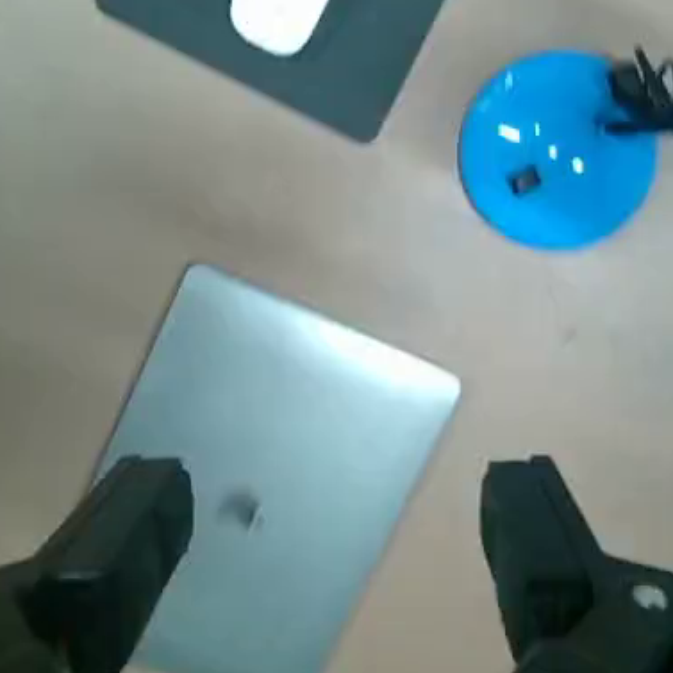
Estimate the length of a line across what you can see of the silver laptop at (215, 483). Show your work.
True size ≈ 21.5 cm
Opposite edges: (113, 437), (378, 557)
Size in the image = √((378 - 113)² + (557 - 437)²) = 291 px
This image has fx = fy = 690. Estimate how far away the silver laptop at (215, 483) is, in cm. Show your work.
Depth = focal length · true size / size in the image = 690 · 21.5 / 291 = 51.0 cm
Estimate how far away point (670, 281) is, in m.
0.50
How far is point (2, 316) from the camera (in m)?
0.48
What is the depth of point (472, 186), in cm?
47.5
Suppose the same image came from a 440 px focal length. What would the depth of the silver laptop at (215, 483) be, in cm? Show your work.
Depth = focal length · true size / size in the image = 440 · 21.5 / 291 = 32.5 cm
